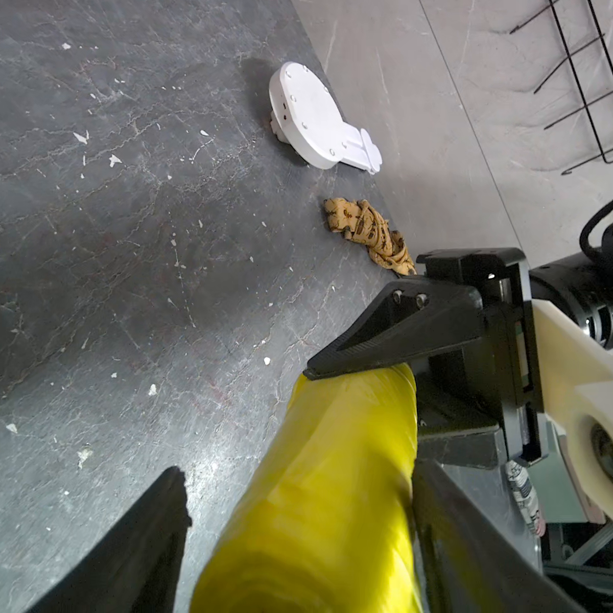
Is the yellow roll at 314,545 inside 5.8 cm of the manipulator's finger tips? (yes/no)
Yes.
